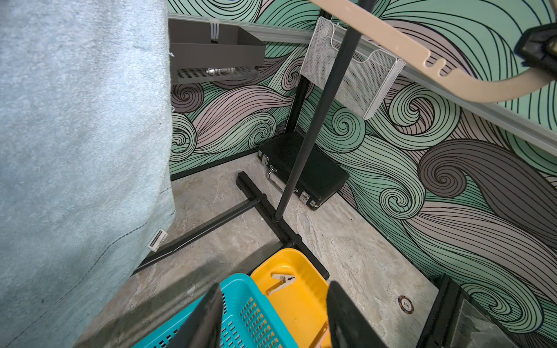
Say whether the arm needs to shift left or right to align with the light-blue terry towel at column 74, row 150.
left
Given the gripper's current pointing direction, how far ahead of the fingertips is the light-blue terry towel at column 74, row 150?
0.08 m
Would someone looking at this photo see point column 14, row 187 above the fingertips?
yes
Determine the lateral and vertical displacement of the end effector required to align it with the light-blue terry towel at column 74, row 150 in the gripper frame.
0.15 m left, 0.04 m up
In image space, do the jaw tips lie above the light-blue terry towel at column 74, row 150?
no
